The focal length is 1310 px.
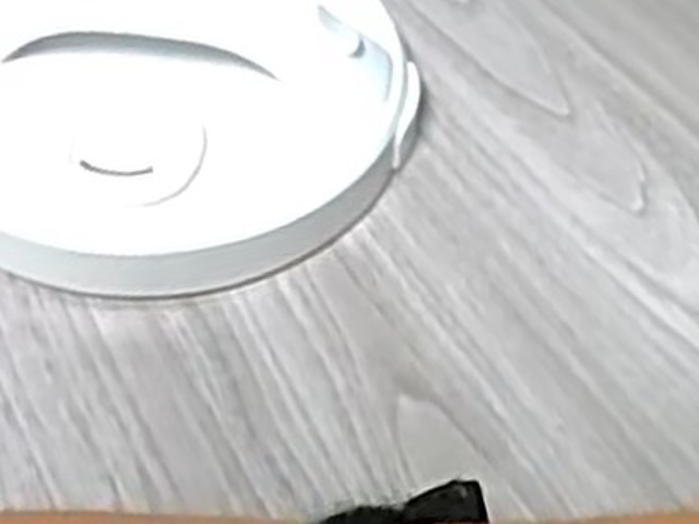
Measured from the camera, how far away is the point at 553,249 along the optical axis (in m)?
0.504

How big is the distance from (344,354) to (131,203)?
0.094 meters

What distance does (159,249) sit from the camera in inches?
18.30

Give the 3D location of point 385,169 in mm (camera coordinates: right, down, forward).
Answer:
(14, -36, 508)

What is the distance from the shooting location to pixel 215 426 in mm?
455

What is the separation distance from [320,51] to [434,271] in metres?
0.095

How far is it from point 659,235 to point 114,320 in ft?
0.687

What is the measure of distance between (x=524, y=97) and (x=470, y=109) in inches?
1.03

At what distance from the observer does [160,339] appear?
1.561 ft

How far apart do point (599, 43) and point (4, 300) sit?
0.280m

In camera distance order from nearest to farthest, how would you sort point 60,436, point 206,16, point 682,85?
point 60,436
point 206,16
point 682,85

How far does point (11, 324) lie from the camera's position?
47.5 cm

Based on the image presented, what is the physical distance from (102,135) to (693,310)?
22.9 centimetres

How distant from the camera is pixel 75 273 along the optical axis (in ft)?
1.546

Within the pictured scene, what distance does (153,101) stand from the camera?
0.492 meters

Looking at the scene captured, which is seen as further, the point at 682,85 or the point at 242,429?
the point at 682,85

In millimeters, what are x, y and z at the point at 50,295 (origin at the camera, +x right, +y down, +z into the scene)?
(-109, 12, 485)

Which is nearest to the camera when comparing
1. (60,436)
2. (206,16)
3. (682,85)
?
(60,436)

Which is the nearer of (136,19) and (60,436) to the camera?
(60,436)

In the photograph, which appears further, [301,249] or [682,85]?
[682,85]

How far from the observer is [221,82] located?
497mm

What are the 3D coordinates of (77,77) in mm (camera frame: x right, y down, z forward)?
(-106, -72, 507)

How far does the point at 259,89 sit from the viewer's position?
0.499 metres
